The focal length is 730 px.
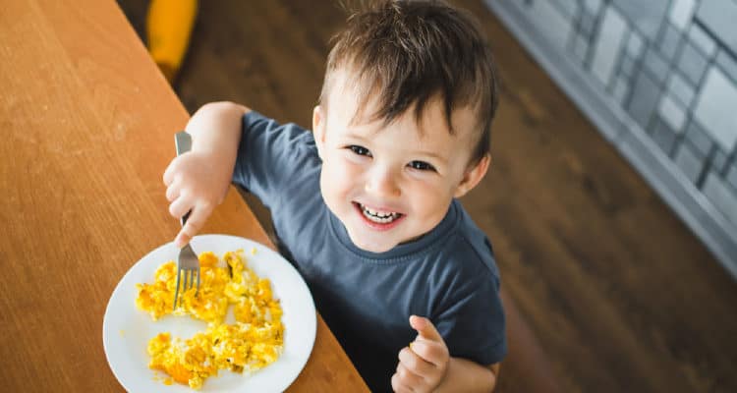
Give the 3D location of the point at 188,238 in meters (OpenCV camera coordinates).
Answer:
(-0.21, 0.05, 0.85)

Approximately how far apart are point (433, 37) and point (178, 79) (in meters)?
1.44

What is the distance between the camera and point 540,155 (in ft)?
6.72

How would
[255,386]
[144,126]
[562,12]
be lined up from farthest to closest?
[562,12], [144,126], [255,386]

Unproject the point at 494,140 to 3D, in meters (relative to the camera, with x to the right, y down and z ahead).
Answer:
(0.36, -0.16, 2.05)

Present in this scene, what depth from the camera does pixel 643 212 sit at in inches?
77.1

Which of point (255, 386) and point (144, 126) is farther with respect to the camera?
point (144, 126)

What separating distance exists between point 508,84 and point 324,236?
129 cm

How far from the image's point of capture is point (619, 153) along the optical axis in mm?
2059

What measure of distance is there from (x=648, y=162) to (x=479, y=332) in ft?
4.08

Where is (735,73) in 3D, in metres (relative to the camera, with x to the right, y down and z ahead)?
(0.81, -0.27, 1.61)

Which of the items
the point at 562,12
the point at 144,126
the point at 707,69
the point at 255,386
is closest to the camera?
the point at 255,386

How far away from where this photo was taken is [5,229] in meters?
0.86

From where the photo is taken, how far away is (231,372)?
81 centimetres

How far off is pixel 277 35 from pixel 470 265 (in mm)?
1454

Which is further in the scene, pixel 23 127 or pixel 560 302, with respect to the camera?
pixel 560 302

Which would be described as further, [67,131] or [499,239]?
[499,239]

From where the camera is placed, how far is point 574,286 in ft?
6.10

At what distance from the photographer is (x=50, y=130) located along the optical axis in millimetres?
921

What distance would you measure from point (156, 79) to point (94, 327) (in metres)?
0.34

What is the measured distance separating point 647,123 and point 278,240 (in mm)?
1239

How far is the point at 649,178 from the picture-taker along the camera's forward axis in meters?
2.00

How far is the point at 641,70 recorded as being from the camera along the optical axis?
1.87m
